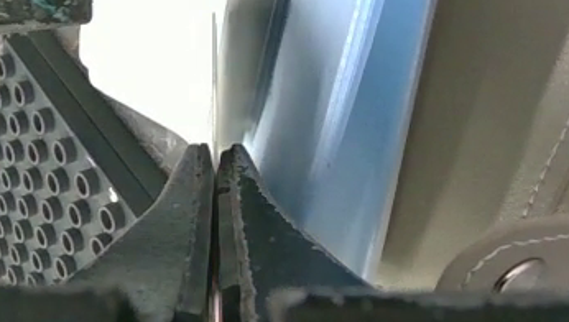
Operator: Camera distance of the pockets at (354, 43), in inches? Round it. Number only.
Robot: 5
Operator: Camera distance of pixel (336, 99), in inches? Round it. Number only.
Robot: 5
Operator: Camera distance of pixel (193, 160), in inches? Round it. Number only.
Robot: 5
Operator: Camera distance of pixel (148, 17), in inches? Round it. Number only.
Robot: 7
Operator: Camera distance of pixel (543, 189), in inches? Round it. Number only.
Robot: 5
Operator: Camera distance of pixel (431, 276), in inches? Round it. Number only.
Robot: 7
